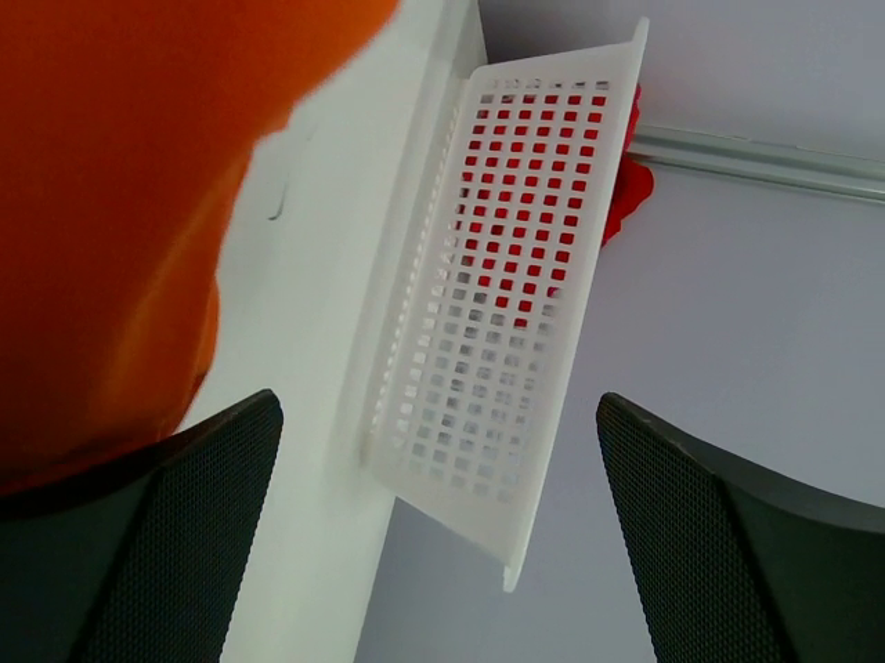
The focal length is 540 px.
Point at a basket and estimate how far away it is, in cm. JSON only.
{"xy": [499, 276], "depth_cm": 30.6}
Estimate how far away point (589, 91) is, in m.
0.307
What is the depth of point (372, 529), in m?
0.398
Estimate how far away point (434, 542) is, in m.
0.544
